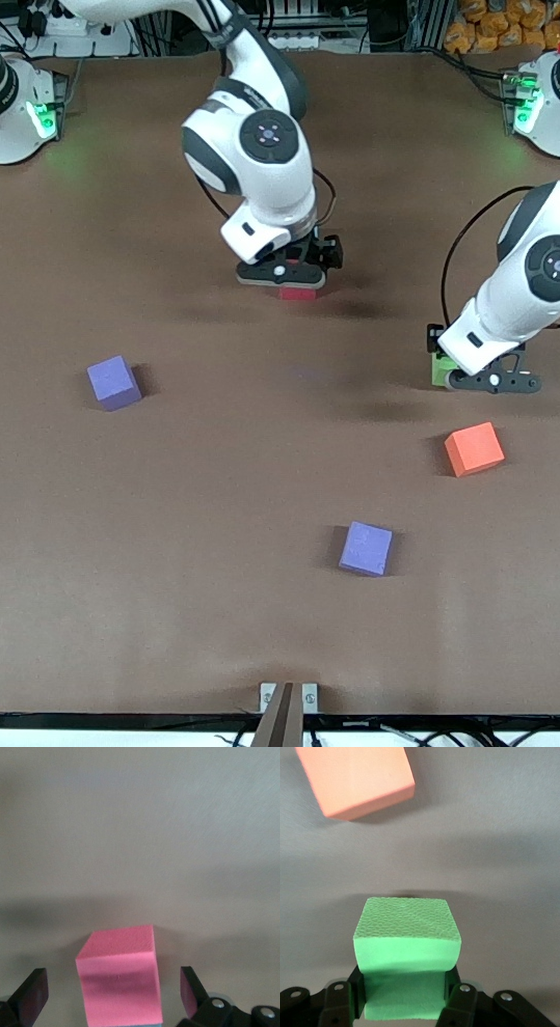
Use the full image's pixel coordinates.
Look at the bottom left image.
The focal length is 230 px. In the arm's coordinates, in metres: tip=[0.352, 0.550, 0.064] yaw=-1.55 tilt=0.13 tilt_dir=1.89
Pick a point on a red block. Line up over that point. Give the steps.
Red block: pixel (120, 974)
Spot straight below the gripper: (115, 970)
Offset right in the image ~ 0.005 m
Offset up in the image ~ -0.001 m
Image right, in the arm's axes = (cos(yaw), sin(yaw)) = (cos(-1.55), sin(-1.55)) = (0.021, -1.000)
Image up, in the arm's axes = (-sin(yaw), cos(yaw)) = (1.000, 0.021)
Move = offset right * image right + offset up * image up = 0.005 * (0.021, -1.000) + (-0.001) * (1.000, 0.021) = (-0.001, -0.005) m
New position = tip + move = (0.352, 0.550) + (-0.001, -0.005) = (0.351, 0.545) m
Length of the move = sqrt((-0.001)**2 + (-0.005)**2) = 0.005 m
Lined up already (within 0.02 m)? 0.005 < 0.02, so yes
